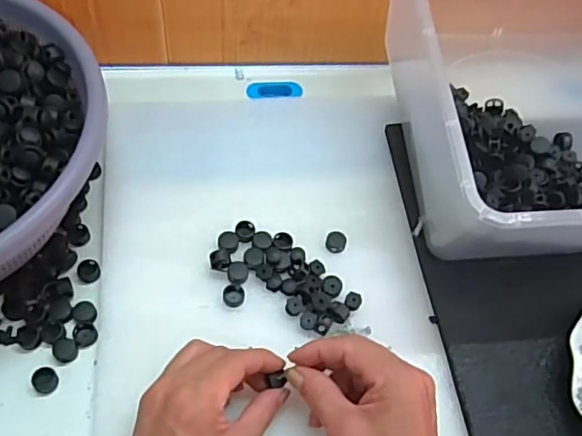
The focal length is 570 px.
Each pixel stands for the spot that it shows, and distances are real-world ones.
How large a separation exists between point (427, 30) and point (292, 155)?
17.8cm

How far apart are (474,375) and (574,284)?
121 mm

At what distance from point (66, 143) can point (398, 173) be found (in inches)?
11.36

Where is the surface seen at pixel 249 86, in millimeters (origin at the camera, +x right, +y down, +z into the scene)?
(-43, -137, 590)

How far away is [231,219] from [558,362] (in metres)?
0.283

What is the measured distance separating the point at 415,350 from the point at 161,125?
0.299 meters

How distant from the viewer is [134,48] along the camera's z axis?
0.571 metres

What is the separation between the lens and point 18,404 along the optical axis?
1.343 feet

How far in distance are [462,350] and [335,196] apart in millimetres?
168

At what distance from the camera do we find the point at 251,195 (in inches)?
19.76

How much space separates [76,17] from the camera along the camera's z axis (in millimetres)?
528

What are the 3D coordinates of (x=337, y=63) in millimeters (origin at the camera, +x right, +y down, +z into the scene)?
(50, -167, 612)

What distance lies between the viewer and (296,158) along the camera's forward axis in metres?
0.528

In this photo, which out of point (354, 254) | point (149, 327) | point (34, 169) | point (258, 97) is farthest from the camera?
point (258, 97)

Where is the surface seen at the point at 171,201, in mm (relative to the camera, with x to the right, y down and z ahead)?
(-102, -14, 487)

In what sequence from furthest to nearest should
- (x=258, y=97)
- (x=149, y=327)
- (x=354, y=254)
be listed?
(x=258, y=97) → (x=354, y=254) → (x=149, y=327)

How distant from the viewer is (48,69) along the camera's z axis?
0.440m

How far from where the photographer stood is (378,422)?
0.343m

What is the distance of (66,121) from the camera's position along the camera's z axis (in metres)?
0.425

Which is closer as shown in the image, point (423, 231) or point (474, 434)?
point (474, 434)

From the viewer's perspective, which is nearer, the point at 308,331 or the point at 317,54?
the point at 308,331

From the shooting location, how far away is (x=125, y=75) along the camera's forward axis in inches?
22.15

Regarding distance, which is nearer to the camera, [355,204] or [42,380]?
[42,380]
